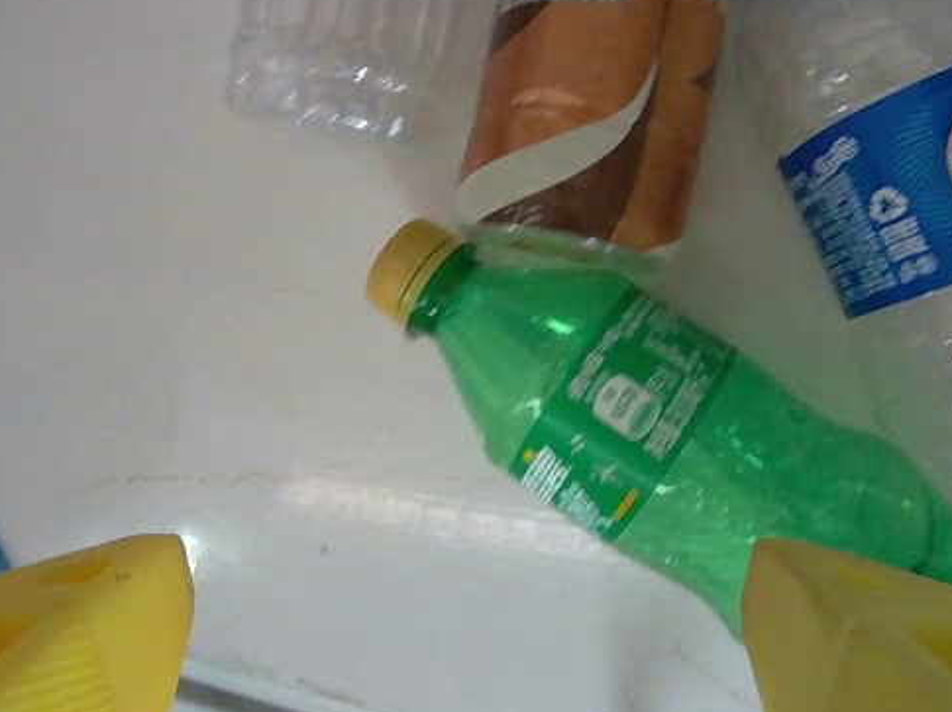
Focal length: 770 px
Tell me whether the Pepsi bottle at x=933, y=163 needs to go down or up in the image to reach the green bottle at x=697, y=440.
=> down
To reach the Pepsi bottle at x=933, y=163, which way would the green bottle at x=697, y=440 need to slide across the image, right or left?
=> right
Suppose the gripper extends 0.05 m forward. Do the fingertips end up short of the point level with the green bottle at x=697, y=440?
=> yes
